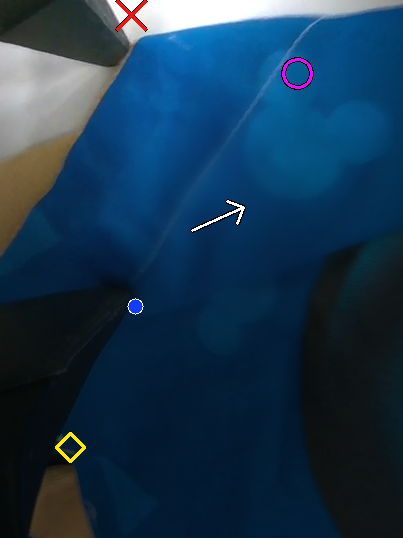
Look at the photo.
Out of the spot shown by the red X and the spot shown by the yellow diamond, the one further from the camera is the spot shown by the yellow diamond.
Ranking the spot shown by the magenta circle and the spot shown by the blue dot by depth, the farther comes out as the spot shown by the blue dot.
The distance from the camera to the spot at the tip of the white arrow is 6 inches.
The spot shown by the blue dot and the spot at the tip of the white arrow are 2 inches apart.
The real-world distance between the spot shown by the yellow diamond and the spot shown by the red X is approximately 6 inches.
